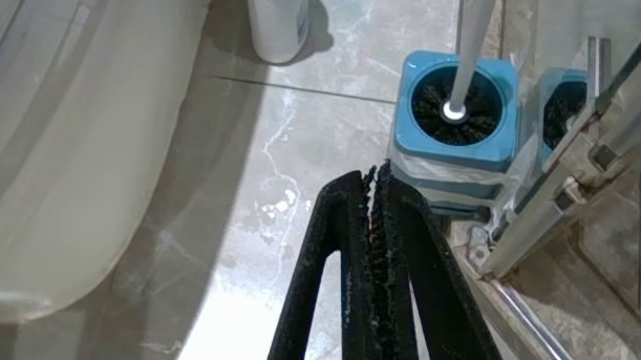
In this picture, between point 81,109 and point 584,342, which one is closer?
point 81,109

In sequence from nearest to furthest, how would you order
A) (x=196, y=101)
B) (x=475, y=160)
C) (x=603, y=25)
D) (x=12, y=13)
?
(x=12, y=13) < (x=603, y=25) < (x=475, y=160) < (x=196, y=101)

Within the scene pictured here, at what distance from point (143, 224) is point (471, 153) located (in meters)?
0.342

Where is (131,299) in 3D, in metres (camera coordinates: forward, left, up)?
(0.675, 0.192, -0.121)

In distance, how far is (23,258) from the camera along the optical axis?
545 mm

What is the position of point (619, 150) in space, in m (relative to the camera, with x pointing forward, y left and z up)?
(0.390, -0.167, 0.016)

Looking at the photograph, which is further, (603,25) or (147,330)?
(147,330)

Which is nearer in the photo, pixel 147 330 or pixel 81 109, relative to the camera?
pixel 81 109

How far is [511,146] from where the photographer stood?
1.935 ft

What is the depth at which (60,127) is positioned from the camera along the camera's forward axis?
1.544ft

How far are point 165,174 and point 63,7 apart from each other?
347 millimetres

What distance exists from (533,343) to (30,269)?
45.7 centimetres

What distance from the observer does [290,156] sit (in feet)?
2.448

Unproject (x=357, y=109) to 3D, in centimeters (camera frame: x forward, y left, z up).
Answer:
(77.5, -3.8, 7.7)

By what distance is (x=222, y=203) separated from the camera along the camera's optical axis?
0.720 meters

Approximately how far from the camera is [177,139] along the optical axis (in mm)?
747

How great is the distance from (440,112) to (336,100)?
189 mm

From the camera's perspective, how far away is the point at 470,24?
509 mm

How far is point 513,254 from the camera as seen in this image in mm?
600

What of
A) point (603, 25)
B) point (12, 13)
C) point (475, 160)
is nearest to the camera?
point (12, 13)

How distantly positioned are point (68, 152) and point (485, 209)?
0.382 metres

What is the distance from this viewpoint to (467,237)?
2.216ft

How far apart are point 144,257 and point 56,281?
0.105 meters
